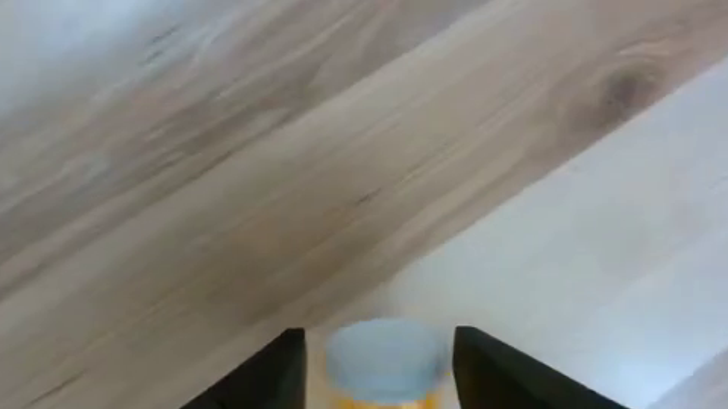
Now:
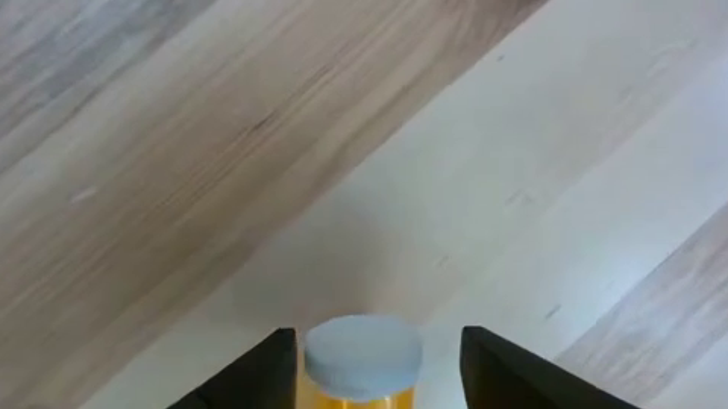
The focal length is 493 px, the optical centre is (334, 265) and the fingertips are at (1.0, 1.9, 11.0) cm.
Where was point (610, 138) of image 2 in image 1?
[672, 246]
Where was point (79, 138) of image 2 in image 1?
[206, 192]
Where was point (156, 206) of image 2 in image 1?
[261, 258]
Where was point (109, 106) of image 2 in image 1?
[237, 168]
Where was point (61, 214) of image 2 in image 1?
[178, 255]
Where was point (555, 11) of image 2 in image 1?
[632, 132]
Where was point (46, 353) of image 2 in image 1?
[139, 378]
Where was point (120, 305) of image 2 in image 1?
[217, 340]
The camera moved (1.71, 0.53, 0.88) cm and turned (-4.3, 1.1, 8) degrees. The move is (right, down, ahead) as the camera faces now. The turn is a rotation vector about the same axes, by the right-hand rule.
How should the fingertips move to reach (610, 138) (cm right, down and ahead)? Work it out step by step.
Same point in image 1: (672, 246)
Lens distortion: small
With the camera's turn undone = (672, 246) rotated by (4.3, -1.1, -8) degrees = (653, 163)
Shift in x = 653 − 610 = 43 px
Pixels from centre = 653 − 334 = 319 px
Depth = (focal length × move right − pixels from centre × move ahead) ÷ shift = (493 × 1.71 − 319 × 0.88) ÷ 43 = (843.03 − 280.72) ÷ 43 = 562.31 ÷ 43 = 13.1 cm
Right of the camera = (x − centre x) × depth ÷ focal length = (610 − 334) × 13.1 ÷ 493 = 7.3 cm
Down from the camera = (y − centre y) × depth ÷ focal length = (138 − 265) × 13.1 ÷ 493 = -3.4 cm
From the fingertips = (right, down, depth) − fingertips = (7.3, -3.4, 13.1) − (1.0, 1.9, 11.0) = (6.3, -5.3, 2.1) cm
Between the fingers? no
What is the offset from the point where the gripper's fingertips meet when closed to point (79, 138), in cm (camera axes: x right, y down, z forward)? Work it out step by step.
Same point in image 1: (206, 192)
Lens distortion: small
With the camera's turn undone = (206, 192) rotated by (4.3, -1.1, -8) degrees = (182, 173)
Shift in x = 182 − 79 = 103 px
Pixels from centre = 182 − 334 = -152 px
Depth = (focal length × move right − pixels from centre × move ahead) ÷ shift = (493 × 1.71 − (-152) × 0.88) ÷ 103 = (843.03 − (-133.76)) ÷ 103 = 976.79 ÷ 103 = 9.5 cm
Right of the camera = (x − centre x) × depth ÷ focal length = (79 − 334) × 9.5 ÷ 493 = -4.9 cm
Down from the camera = (y − centre y) × depth ÷ focal length = (138 − 265) × 9.5 ÷ 493 = -2.4 cm
From the fingertips = (right, down, depth) − fingertips = (-4.9, -2.4, 9.5) − (1.0, 1.9, 11.0) = (-5.9, -4.3, -1.5) cm
Between the fingers? no
